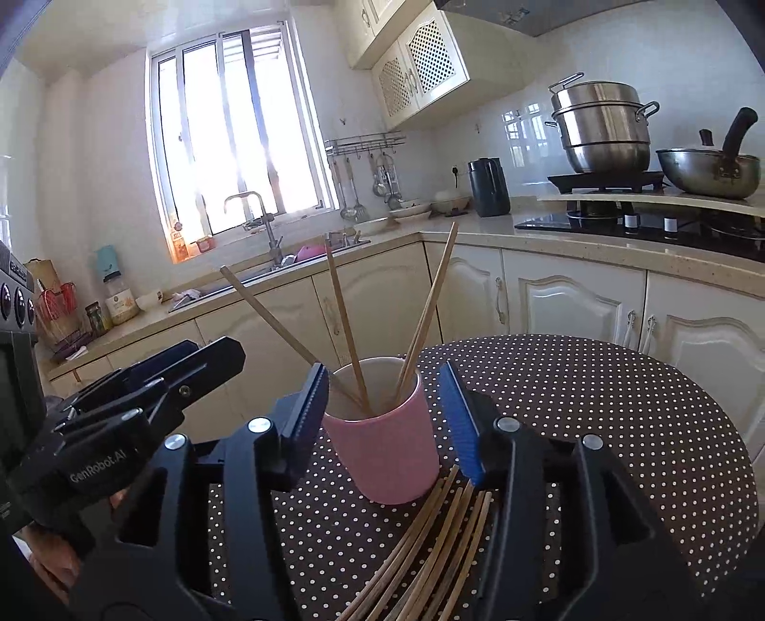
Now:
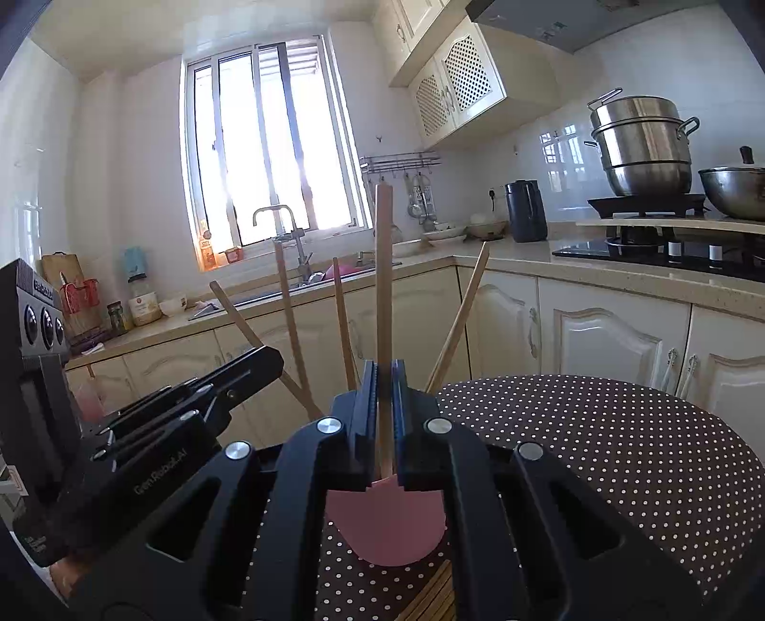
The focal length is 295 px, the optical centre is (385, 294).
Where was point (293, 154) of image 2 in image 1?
[259, 139]
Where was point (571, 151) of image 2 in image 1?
[533, 128]
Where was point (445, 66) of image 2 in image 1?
[409, 49]
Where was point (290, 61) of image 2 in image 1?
[254, 47]
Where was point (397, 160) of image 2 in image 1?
[361, 142]
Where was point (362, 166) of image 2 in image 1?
[327, 149]
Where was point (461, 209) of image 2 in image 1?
[425, 186]
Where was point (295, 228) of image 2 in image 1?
[264, 213]
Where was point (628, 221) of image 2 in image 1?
[587, 196]
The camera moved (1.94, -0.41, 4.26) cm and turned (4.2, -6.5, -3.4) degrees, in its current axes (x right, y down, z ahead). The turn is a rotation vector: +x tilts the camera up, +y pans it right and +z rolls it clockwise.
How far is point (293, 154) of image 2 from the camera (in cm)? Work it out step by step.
Same point in image 1: (259, 139)
Lens distortion: too large to triangulate
Depth ~ 138.2 cm
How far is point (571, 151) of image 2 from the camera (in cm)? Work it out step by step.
Same point in image 1: (533, 128)
Lens distortion: too large to triangulate
Depth ~ 91.6 cm
